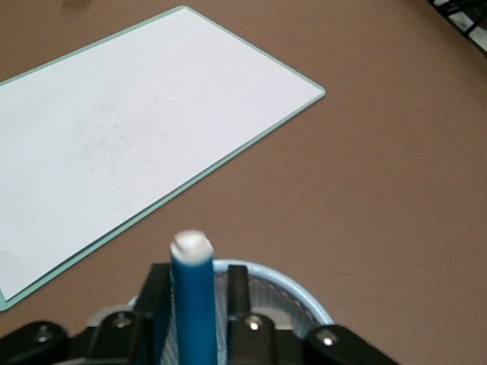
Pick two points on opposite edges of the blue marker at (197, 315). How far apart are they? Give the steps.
Real span: about 1.3 cm
Opposite edges: (174, 317), (216, 315)
Span in pixels = sqrt((216 - 174)^2 + (317 - 315)^2) = 42 px
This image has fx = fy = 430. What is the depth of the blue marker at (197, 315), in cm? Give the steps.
Depth = focal length * real span / span in pixels = 430 * 1.3 / 42 = 13.3 cm
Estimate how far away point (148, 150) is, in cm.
34.9
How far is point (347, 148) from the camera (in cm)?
35.0
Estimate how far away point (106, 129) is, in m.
0.37
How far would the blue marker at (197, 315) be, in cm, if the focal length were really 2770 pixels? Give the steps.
Depth = focal length * real span / span in pixels = 2770 * 1.3 / 42 = 85.7 cm
